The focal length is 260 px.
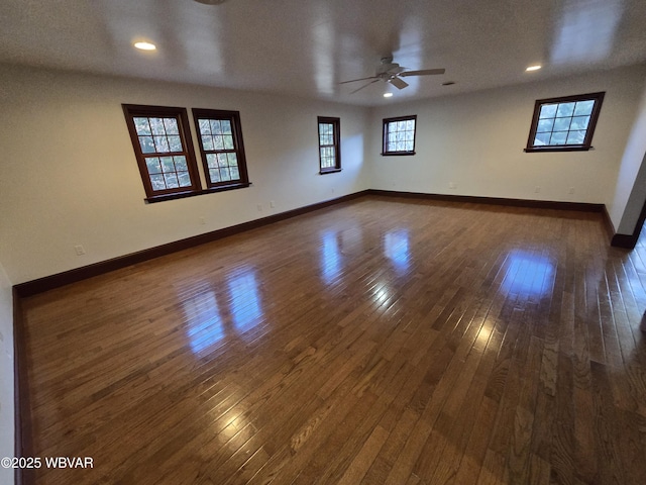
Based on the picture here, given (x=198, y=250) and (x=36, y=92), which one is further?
(x=198, y=250)

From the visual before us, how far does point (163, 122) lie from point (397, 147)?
5485 mm

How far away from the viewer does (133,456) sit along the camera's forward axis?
133cm

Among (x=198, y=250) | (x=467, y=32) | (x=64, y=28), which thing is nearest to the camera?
(x=64, y=28)

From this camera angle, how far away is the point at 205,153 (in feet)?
14.0

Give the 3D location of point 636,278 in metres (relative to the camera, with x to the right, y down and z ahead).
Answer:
(3.22, 0.37, 2.70)

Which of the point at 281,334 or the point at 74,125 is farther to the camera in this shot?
the point at 74,125

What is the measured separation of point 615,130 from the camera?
443 centimetres

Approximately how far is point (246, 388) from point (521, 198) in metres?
6.36

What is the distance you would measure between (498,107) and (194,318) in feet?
21.6

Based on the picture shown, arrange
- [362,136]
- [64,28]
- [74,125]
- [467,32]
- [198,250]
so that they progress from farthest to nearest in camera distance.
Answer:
1. [362,136]
2. [198,250]
3. [74,125]
4. [467,32]
5. [64,28]

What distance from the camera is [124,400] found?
1.65 meters

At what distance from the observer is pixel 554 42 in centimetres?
289

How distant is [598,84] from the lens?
438 centimetres

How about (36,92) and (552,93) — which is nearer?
(36,92)

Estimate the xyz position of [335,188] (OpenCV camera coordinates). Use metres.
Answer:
(0.33, -1.39, 6.79)

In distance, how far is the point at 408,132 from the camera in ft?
22.2

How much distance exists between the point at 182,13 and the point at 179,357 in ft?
8.38

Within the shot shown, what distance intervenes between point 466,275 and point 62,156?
4838 millimetres

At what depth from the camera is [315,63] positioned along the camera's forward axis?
10.5ft

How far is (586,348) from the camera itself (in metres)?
1.85

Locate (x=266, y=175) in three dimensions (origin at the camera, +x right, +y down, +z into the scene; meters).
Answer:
(-1.10, -1.32, 5.17)

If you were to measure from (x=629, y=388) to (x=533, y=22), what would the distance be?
2966mm
